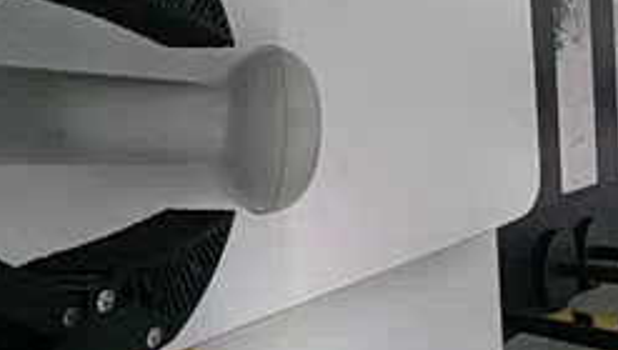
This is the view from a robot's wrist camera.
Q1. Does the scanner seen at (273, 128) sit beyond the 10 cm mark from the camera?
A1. yes

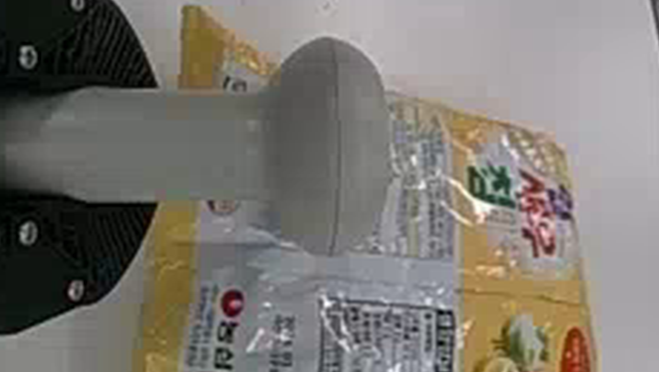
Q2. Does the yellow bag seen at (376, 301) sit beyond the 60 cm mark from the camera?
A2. no

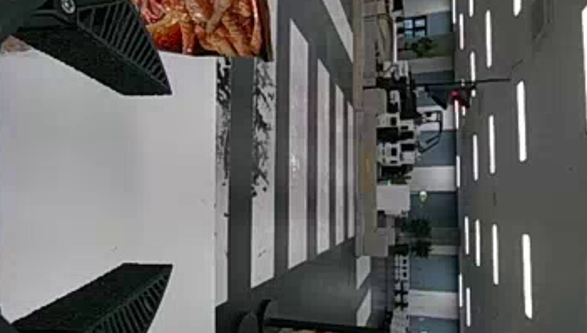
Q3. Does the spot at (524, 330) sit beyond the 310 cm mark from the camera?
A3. yes

